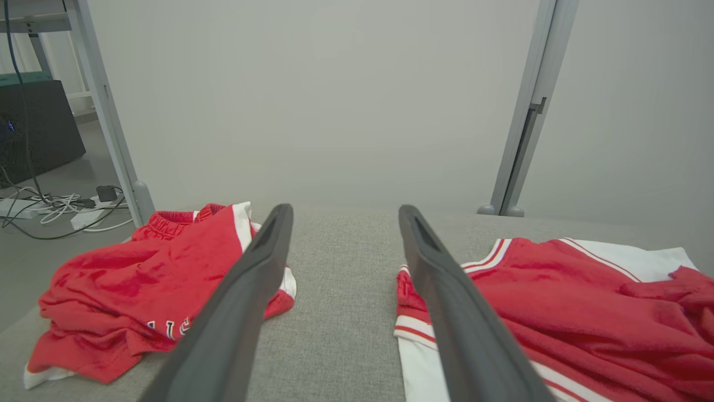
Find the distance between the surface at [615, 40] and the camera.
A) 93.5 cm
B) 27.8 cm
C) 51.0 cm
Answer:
C
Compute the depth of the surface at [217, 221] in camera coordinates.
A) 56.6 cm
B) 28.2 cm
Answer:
B
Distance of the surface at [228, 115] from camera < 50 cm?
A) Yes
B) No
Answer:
B
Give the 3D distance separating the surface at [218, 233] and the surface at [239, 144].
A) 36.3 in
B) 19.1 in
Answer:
B
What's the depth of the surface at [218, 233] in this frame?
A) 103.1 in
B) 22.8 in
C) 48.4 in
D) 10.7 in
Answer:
D
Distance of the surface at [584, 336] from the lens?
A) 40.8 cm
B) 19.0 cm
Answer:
B
